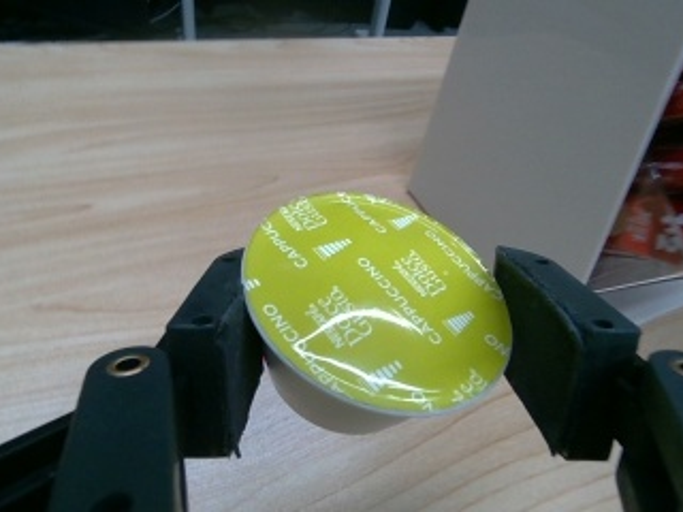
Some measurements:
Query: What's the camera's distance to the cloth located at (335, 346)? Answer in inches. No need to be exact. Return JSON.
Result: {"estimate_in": null}
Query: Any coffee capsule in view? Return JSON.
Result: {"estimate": true}
